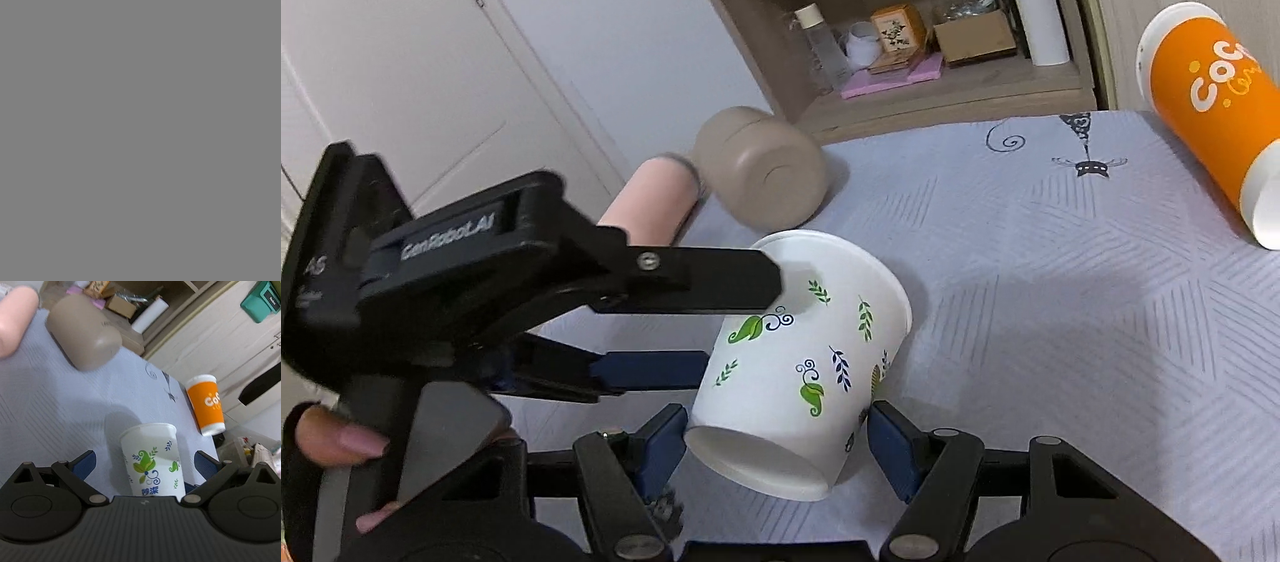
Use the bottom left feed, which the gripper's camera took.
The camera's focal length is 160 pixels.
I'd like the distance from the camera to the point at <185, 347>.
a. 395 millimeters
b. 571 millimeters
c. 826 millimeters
b
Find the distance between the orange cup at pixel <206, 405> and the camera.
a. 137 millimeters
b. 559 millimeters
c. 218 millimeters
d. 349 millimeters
d
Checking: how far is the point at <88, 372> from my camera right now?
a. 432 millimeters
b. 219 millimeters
b
